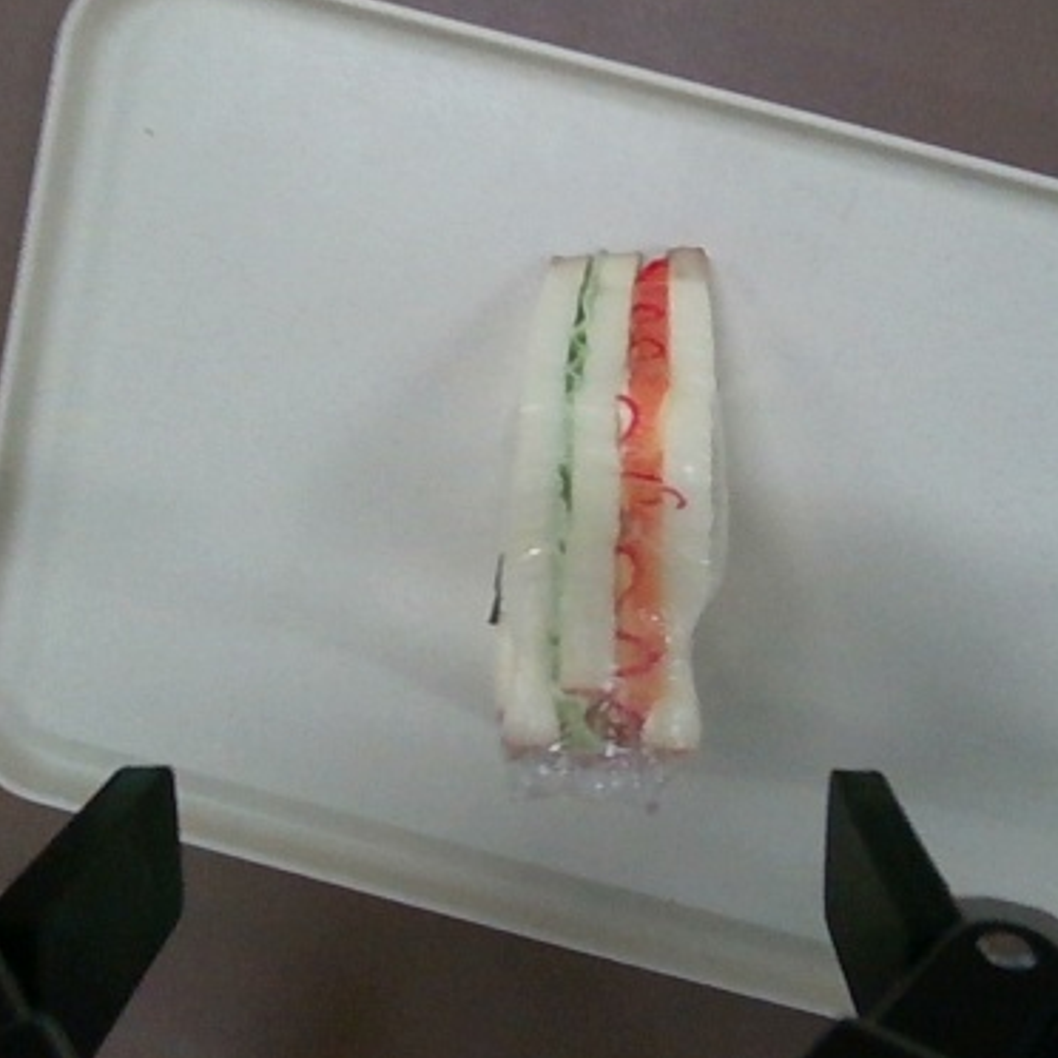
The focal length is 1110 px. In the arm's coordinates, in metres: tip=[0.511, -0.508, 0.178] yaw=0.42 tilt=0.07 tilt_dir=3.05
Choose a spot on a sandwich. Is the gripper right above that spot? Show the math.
Sandwich: at (607, 544)
Where the gripper would land: (565, 595)
Offset right in the picture ≈ 0.011 m
Offset up in the picture ≈ 0.012 m
Picture right, in the arm's axes = (cos(yaw), sin(yaw)) = (cos(0.42), sin(0.42)) = (0.913, 0.408)
Picture up, in the arm's axes = (-sin(yaw), cos(yaw)) = (-0.408, 0.913)
Move = offset right × picture right + offset up × picture up = 0.011 × (0.913, 0.408) + 0.012 × (-0.408, 0.913) = (0.005, 0.015) m
Target = tip + move = (0.511, -0.508) + (0.005, 0.015) = (0.516, -0.493) m
Distance to move = √(0.005² + 0.015²) = 0.016 m
Lined up (within 0.02 m)? 0.016 < 0.02, so yes
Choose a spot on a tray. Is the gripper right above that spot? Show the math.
Tray: at (246, 334)
Where the gripper would land: (565, 595)
Offset right in the picture ≈ -0.100 m
Offset up in the picture ≈ 0.060 m
Picture right, in the arm's axes = (cos(yaw), sin(yaw)) = (cos(0.42), sin(0.42)) = (0.913, 0.408)
Picture up, in the arm's axes = (-sin(yaw), cos(yaw)) = (-0.408, 0.913)
Move = offset right × picture right + offset up × picture up = -0.100 × (0.913, 0.408) + 0.060 × (-0.408, 0.913) = (-0.116, 0.014) m
Target = tip + move = (0.511, -0.508) + (-0.116, 0.014) = (0.395, -0.494) m
Distance to move = √((-0.116)² + 0.014²) = 0.117 m
Lined up (within 0.02 m)? 0.117 ≥ 0.02, so no
